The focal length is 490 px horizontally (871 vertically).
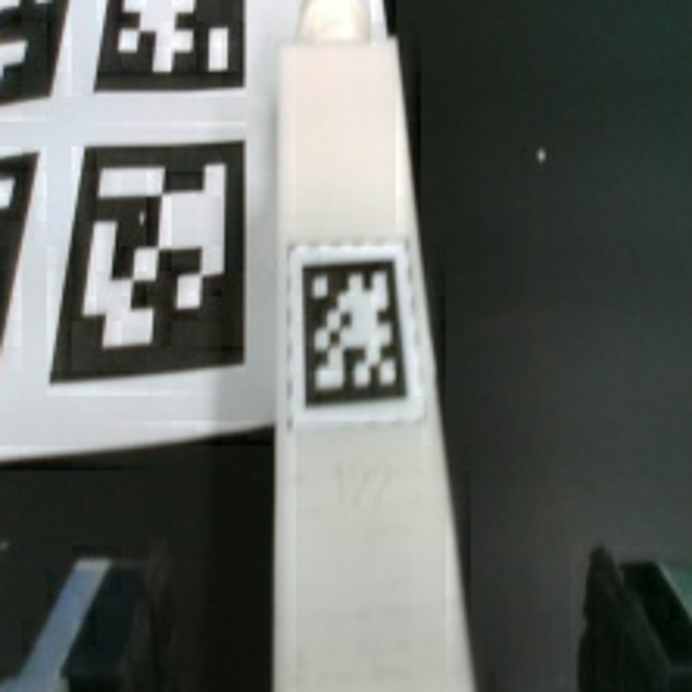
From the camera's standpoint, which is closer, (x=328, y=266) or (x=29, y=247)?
(x=328, y=266)

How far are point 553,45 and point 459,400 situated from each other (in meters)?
0.092

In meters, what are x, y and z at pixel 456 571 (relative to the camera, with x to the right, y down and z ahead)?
(0.018, 0.021, 0.080)

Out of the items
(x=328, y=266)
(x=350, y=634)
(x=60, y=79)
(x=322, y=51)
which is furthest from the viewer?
(x=60, y=79)

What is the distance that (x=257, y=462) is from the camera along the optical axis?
4.68 inches

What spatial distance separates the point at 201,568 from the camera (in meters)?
0.110

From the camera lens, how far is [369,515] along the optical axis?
0.271 ft

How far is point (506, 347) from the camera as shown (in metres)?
0.131

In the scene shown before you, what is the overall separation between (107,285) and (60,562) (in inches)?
1.68

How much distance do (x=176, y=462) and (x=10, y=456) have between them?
38mm

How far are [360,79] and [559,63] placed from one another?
8.8 centimetres

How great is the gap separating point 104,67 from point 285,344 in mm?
107

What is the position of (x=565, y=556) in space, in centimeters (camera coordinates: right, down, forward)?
(5.0, 2.7, 11.3)

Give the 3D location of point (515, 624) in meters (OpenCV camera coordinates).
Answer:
(0.037, 0.034, 0.108)

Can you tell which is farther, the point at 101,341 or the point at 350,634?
the point at 101,341

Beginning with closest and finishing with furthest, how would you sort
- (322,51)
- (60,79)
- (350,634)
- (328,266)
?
1. (350,634)
2. (328,266)
3. (322,51)
4. (60,79)

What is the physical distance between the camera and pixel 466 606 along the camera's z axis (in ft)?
0.358

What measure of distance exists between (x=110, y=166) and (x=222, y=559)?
0.079 meters

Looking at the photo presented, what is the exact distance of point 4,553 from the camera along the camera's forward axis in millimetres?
110

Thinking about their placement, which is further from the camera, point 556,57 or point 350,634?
point 556,57

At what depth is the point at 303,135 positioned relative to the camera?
0.113m

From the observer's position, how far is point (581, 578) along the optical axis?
0.112 m

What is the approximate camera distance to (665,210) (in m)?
0.148
